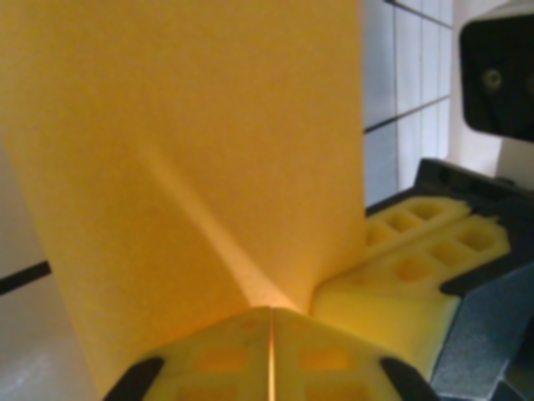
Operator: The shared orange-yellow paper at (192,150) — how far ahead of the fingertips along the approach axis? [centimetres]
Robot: 1.6 centimeters.
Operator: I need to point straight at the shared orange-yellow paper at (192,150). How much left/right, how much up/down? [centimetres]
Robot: 2.1 centimeters left, then 4.6 centimeters up.
